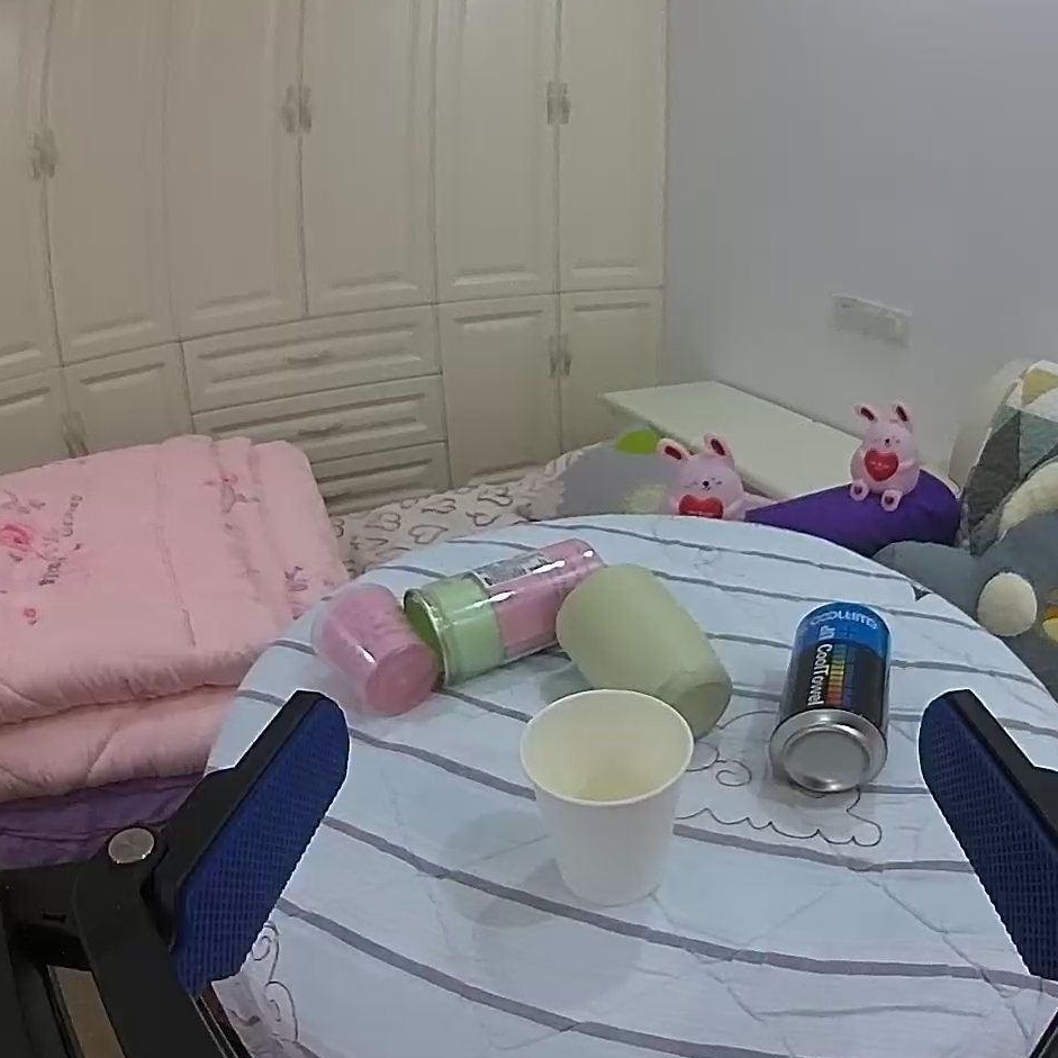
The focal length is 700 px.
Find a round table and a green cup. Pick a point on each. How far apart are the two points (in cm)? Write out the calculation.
Round table: pixel (644, 995), depth ~ 23.6 cm
Green cup: pixel (644, 647), depth ~ 39.0 cm
Difference in the image plane ~ 12.4 cm
Depth difference = 39.0 - 23.6 = 15.4 cm
Total distance = sqrt(difference in the image plane**2 + depth difference**2) = sqrt(12.4**2 + 15.4**2) = 19.8 cm
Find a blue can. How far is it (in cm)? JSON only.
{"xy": [832, 697], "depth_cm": 34.3}
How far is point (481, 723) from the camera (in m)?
0.404
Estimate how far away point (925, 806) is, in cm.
33.4
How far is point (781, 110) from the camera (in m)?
1.614
